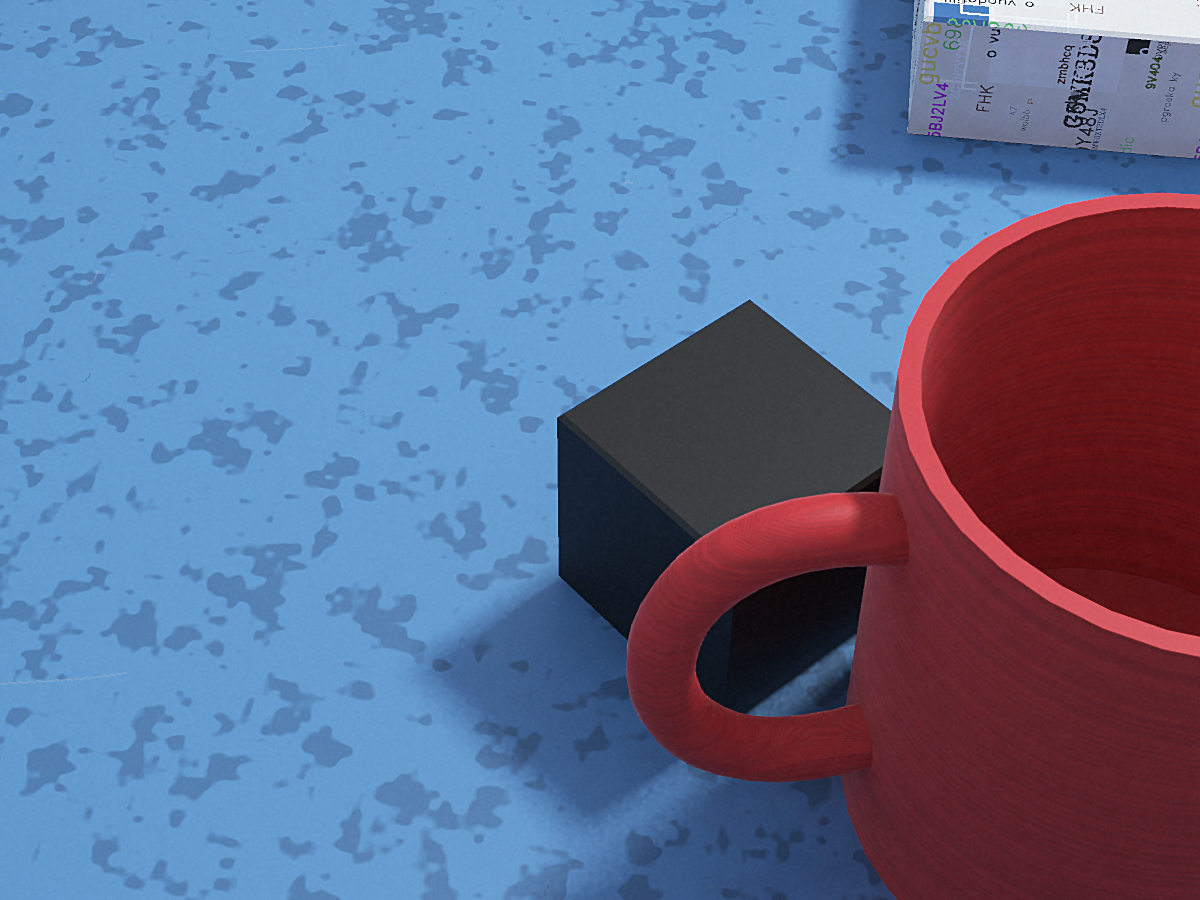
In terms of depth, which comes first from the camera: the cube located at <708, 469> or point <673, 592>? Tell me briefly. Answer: Point <673, 592>.
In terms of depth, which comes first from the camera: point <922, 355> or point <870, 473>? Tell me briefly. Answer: Point <922, 355>.
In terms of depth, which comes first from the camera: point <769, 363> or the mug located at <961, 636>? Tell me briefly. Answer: The mug located at <961, 636>.
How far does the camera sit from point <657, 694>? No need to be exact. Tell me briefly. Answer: Roughly 12 in.
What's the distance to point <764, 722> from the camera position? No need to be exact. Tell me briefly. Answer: Looks like 13 in.
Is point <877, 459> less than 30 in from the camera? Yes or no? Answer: Yes.
